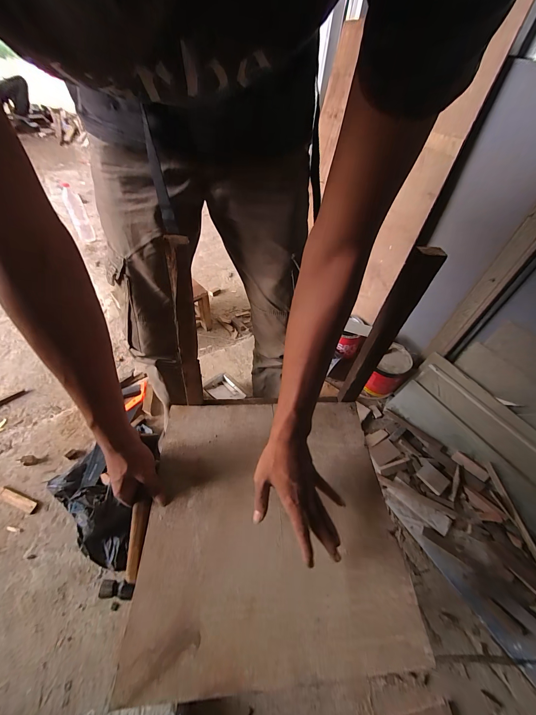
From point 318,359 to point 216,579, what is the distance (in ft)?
1.08

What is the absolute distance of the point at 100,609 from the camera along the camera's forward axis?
665mm

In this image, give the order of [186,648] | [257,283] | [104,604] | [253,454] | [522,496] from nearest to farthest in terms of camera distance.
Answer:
[186,648], [253,454], [257,283], [104,604], [522,496]

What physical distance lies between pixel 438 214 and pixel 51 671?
4.921 ft

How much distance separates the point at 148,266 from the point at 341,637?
0.61 m

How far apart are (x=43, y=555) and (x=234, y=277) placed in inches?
53.00

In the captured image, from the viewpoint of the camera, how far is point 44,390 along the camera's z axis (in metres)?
1.07

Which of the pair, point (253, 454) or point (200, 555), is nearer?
point (200, 555)

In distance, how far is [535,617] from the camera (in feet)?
2.27

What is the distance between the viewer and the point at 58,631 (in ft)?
2.09

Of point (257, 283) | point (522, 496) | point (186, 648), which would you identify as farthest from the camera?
point (522, 496)

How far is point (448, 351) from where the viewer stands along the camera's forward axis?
98.7 cm

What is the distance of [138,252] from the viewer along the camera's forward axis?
19.00 inches

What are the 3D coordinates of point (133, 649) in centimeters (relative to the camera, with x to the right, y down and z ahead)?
(-16.0, 34.8, 33.7)

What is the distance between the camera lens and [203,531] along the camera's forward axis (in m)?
0.42

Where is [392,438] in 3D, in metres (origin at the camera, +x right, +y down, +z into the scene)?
(0.429, 0.279, 0.973)

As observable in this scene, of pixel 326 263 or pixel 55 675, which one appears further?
pixel 55 675

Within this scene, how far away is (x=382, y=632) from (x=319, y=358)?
361 millimetres

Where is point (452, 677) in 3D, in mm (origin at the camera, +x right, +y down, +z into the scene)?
(412, 714, 631)

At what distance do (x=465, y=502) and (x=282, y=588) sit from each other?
0.77 meters

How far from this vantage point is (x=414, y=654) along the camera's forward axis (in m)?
0.35

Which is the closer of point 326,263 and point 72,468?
point 326,263

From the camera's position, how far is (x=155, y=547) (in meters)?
0.40
